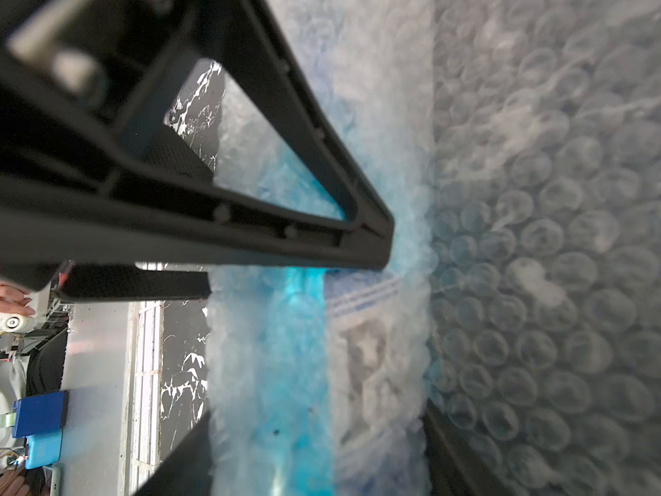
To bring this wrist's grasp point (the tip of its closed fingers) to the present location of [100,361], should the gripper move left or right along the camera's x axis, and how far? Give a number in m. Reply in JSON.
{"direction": "left", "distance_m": 0.330}

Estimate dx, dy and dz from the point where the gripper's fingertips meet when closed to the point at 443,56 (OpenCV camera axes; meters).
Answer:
(0.046, -0.121, 0.015)

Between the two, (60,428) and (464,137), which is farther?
(60,428)

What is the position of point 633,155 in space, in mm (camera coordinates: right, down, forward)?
(77, -22, 74)

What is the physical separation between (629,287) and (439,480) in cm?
7.0

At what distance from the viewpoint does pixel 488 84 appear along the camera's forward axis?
9.8cm

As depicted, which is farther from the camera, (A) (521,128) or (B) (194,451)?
(A) (521,128)

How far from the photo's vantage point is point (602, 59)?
0.080 meters

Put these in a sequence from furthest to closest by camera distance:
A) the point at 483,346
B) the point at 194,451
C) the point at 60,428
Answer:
the point at 60,428 > the point at 483,346 > the point at 194,451

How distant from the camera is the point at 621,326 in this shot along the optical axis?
71mm

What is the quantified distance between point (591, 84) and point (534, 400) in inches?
3.32

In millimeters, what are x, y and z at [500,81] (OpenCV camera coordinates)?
(57, -52, 96)

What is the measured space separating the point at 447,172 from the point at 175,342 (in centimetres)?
24.2

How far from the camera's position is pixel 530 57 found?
3.60 inches

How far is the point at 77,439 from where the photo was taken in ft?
1.386

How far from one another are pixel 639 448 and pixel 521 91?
95 millimetres

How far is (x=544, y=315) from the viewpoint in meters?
0.081

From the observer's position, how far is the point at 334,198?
9.0 cm

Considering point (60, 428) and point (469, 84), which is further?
point (60, 428)

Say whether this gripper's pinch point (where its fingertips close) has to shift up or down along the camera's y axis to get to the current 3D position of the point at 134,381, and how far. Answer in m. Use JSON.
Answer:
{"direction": "down", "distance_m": 0.080}

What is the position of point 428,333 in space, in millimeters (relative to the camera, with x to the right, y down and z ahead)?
(34, 28, 99)

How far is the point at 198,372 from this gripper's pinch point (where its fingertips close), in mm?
149

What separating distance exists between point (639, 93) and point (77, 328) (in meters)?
0.771

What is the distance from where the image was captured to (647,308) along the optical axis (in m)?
0.069

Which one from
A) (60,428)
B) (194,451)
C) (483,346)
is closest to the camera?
(194,451)

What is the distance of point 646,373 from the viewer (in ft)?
0.222

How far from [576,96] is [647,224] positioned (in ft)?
0.125
